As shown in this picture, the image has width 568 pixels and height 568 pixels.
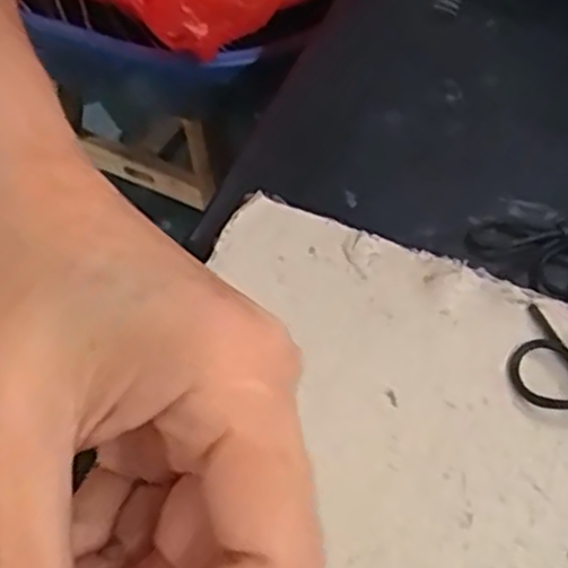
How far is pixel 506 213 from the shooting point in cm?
32.3

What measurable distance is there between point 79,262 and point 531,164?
23.5cm

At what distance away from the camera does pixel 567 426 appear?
253 mm

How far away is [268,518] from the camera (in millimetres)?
149

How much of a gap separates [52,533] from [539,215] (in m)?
0.231

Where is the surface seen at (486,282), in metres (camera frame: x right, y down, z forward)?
(0.071, 0.000, 0.275)

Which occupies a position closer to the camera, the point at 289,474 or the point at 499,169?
the point at 289,474

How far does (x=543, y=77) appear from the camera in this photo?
0.370m

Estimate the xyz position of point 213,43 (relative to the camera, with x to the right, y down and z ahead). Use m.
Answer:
(-0.037, -0.129, 0.425)

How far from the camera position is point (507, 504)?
0.240 metres

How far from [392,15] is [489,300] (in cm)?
19.1

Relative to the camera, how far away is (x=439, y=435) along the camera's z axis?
0.250 meters

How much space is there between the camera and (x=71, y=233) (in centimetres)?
16.7

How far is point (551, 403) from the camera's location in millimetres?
250

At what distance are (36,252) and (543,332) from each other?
17.2 centimetres

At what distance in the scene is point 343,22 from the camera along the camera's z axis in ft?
1.317

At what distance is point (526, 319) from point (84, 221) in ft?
0.527

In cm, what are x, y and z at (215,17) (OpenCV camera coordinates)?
(-3.6, -13.8, 40.9)
